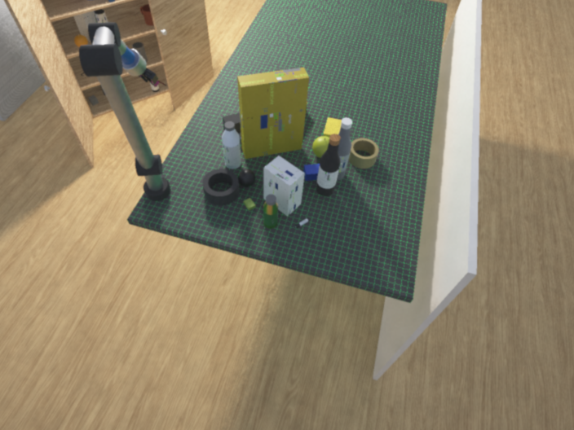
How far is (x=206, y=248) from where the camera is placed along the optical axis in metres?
2.077

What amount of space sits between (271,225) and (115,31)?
2.182ft

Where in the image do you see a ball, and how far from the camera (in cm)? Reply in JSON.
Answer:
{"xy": [246, 177], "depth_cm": 127.0}

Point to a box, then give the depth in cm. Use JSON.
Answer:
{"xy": [284, 184], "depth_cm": 114.9}

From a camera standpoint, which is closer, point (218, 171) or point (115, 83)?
point (115, 83)

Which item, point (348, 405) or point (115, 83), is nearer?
point (115, 83)

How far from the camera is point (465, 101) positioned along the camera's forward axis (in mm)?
1369

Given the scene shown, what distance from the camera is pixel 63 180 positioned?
2284 millimetres

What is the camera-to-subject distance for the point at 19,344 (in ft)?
5.799

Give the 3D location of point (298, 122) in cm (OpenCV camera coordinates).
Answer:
(3.5, -29.8, 131.0)

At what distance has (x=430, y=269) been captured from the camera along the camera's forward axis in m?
1.255

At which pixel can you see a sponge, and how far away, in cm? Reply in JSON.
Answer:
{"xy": [332, 127], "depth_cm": 144.5}

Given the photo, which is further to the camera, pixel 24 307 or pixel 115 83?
pixel 24 307

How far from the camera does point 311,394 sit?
1706mm

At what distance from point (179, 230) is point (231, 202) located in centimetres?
17.8

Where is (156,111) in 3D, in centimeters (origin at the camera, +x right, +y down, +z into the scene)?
(-84.0, -66.7, 263.3)

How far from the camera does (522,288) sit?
6.652 feet

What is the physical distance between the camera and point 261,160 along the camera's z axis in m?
1.381

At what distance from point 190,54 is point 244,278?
1.470 metres

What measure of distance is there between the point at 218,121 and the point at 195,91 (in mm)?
1411
